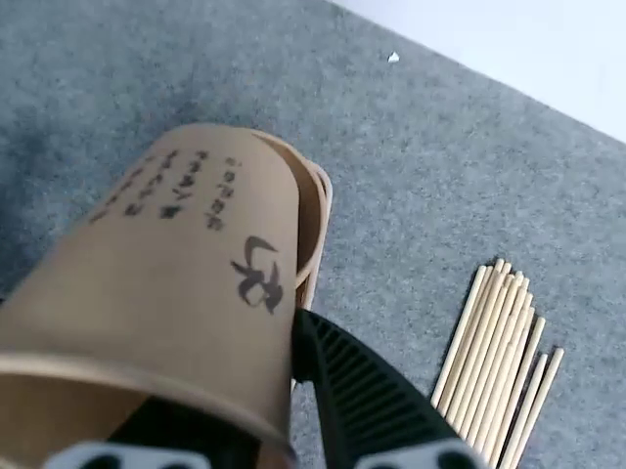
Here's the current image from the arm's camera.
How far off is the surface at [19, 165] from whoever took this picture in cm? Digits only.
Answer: 37.1
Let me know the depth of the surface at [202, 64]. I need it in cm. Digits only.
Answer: 41.9
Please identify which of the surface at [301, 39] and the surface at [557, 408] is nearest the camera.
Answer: surface at [557, 408]
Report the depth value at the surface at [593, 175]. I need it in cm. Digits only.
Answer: 40.7
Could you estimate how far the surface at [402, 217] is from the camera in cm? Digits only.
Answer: 38.0
